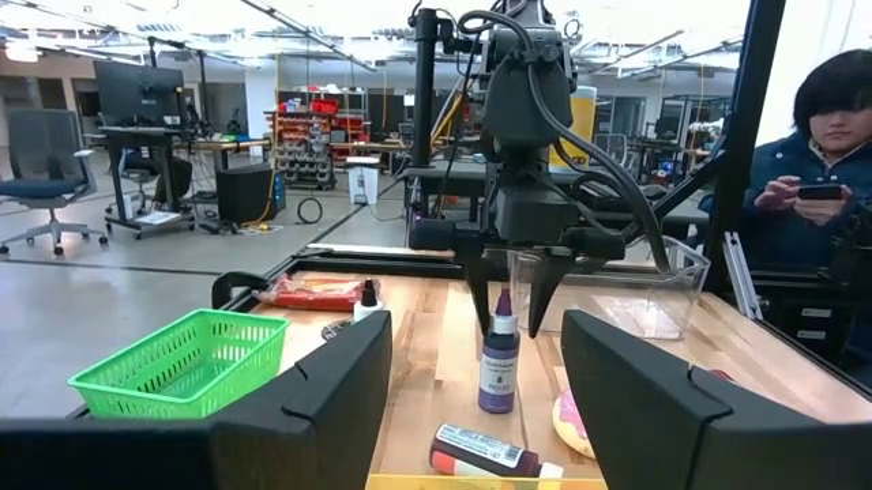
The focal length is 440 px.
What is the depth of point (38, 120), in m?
3.289
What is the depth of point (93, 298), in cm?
268.7
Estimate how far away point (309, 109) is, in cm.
498.1
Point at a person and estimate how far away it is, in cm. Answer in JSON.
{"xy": [818, 150], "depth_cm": 99.1}
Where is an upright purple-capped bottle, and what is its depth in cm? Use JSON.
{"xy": [497, 366], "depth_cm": 39.9}
